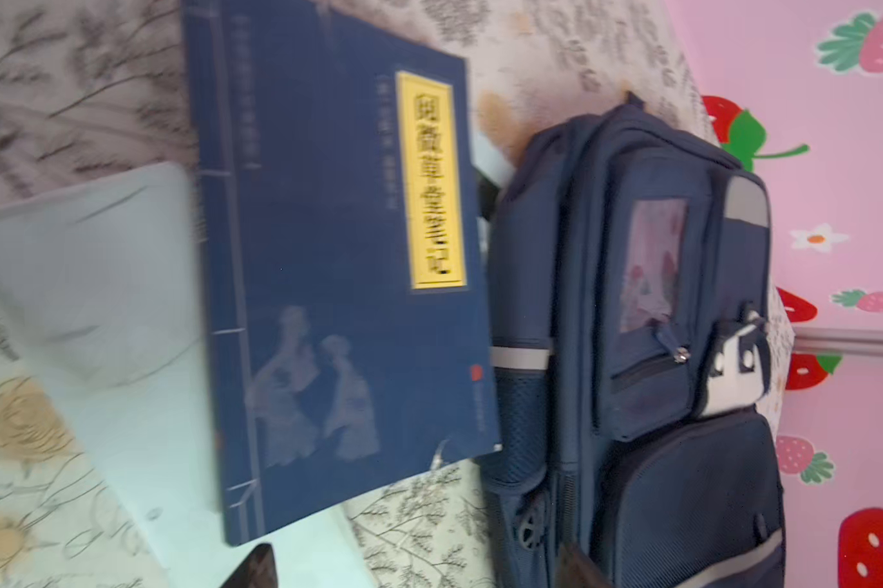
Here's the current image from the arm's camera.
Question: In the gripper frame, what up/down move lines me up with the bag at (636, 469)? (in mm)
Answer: down 116

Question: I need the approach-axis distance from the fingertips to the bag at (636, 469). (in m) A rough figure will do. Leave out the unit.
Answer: 0.14

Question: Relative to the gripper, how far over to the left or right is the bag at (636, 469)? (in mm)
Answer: right 141

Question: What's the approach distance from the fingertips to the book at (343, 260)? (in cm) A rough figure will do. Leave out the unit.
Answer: 11

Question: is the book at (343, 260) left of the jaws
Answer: yes

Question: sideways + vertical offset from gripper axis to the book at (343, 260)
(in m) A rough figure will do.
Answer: left 0.03 / up 0.03

